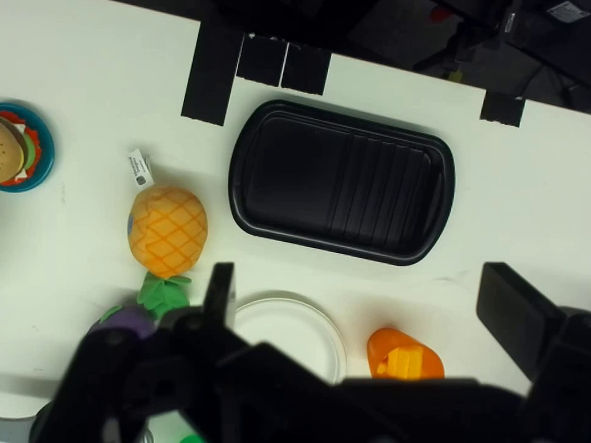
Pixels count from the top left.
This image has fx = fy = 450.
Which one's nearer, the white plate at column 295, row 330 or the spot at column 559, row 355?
The spot at column 559, row 355.
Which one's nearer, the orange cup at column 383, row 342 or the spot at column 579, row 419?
The spot at column 579, row 419.
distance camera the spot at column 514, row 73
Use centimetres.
126.0 centimetres.
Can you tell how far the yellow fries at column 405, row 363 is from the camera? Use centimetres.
51.2 centimetres.
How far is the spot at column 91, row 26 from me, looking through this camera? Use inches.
19.1 inches.
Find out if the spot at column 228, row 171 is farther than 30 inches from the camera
No.
